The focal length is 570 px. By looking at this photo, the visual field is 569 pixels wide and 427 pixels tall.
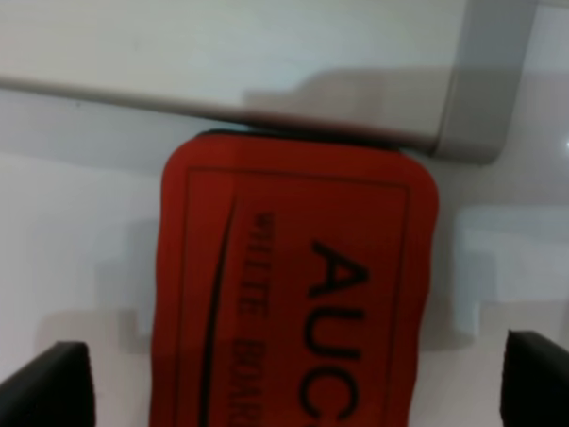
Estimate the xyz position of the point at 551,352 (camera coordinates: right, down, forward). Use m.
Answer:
(0.051, 0.027, 0.111)

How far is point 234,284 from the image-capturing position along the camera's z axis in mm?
124

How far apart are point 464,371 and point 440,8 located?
0.306 feet

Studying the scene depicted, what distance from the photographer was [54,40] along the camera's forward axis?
5.36 inches

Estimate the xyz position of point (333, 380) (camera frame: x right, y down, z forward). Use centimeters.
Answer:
(1.1, 3.7, 12.7)

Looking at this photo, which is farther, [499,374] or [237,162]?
[499,374]

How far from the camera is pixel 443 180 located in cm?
14.5

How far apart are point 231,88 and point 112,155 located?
0.034 m

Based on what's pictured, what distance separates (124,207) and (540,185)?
10.5cm

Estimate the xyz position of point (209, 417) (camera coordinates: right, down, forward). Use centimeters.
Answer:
(-1.7, 4.6, 12.9)

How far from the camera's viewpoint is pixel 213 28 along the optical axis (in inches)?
5.33

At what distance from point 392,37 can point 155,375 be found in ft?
0.310

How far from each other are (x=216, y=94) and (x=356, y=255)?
0.052 metres

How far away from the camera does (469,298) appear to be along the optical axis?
0.152 meters

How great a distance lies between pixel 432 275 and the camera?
15.1 centimetres

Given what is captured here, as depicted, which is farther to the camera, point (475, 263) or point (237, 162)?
point (475, 263)

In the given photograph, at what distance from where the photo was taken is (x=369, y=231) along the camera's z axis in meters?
0.122

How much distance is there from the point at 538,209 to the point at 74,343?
4.49 inches

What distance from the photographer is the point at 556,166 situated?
14.5cm

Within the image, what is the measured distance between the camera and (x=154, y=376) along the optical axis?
127mm
